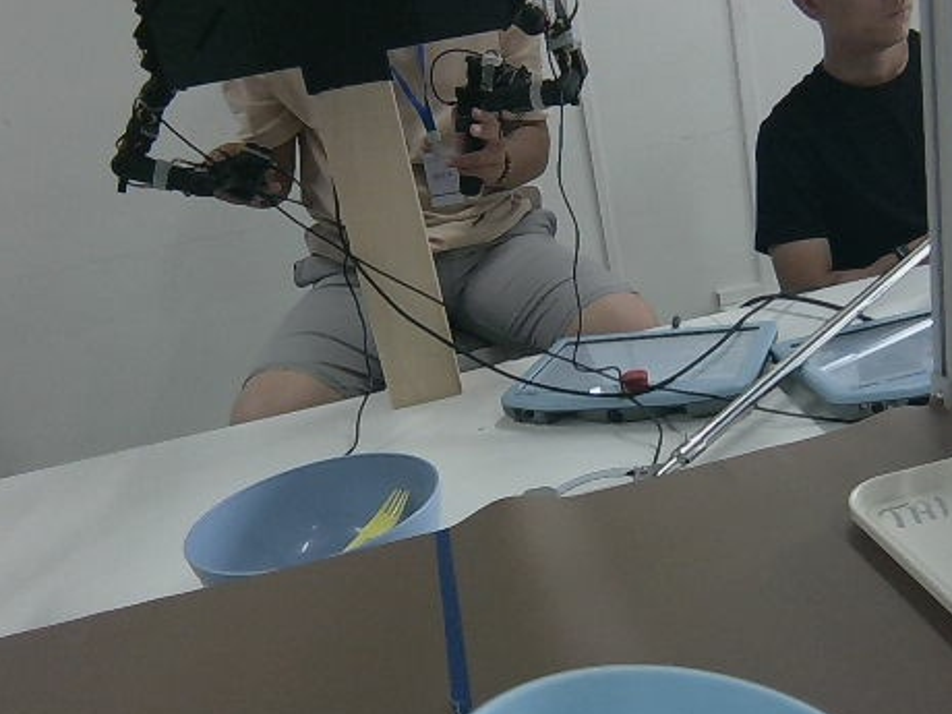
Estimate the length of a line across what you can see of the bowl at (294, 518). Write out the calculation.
Actual size ≈ 19.6 cm
Opposite edges: (184, 545), (437, 480)
Apparent size = √((437 - 184)² + (545 - 480)²) = 261 px
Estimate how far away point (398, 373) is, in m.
1.221
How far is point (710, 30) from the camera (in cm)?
245.8
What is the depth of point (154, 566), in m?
0.927
